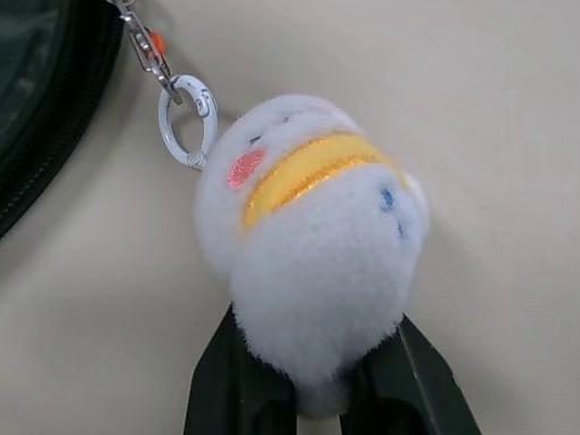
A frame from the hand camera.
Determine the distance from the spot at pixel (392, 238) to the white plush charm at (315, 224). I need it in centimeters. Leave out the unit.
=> 1.2
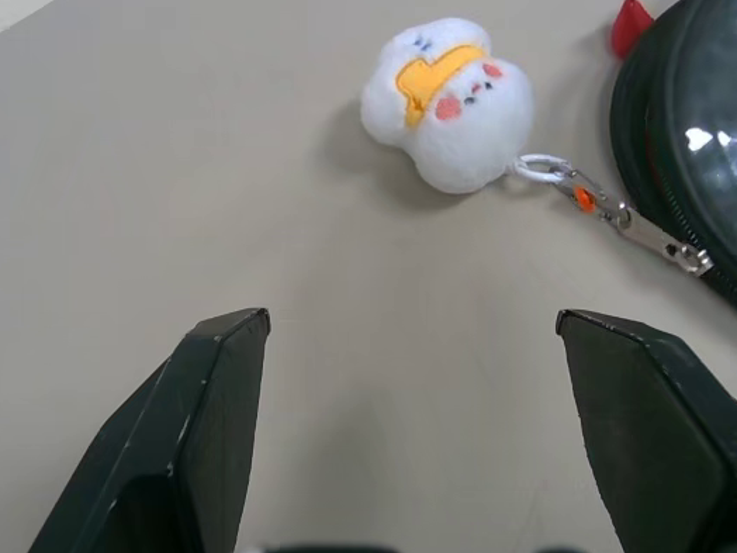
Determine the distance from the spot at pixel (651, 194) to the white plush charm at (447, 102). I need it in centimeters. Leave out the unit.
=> 7.2
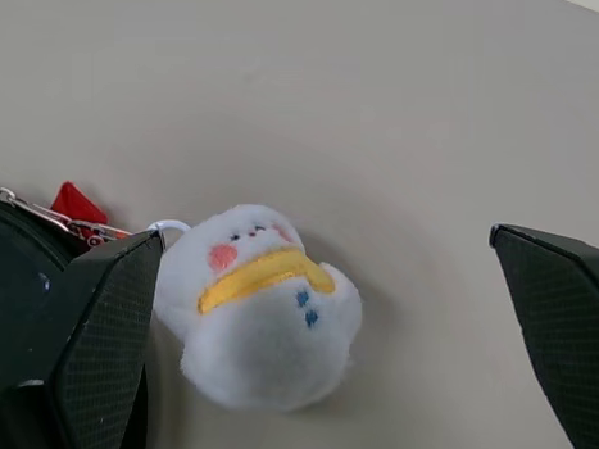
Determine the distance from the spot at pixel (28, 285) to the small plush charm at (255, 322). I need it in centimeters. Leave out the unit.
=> 8.1
